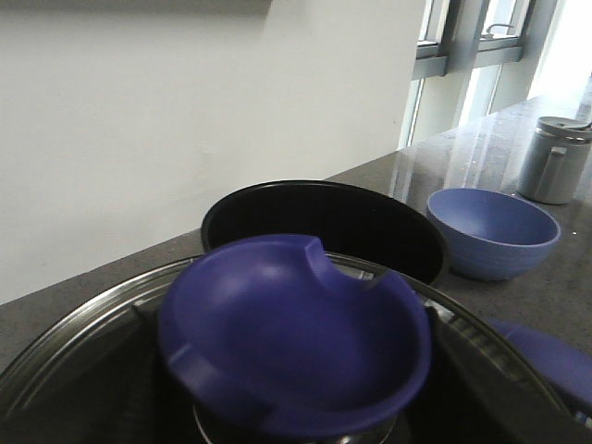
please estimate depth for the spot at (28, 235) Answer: 421 mm
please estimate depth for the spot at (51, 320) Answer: 415 mm
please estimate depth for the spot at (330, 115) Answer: 700 mm
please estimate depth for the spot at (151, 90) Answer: 457 mm
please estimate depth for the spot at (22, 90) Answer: 373 mm
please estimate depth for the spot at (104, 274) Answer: 481 mm
